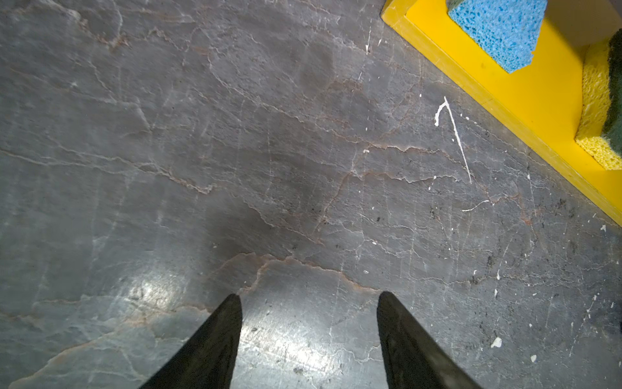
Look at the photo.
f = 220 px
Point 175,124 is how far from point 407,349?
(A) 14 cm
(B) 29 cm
A
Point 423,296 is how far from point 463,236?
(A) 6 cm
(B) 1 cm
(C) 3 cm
A
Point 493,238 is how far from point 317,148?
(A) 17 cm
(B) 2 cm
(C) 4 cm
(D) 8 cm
A
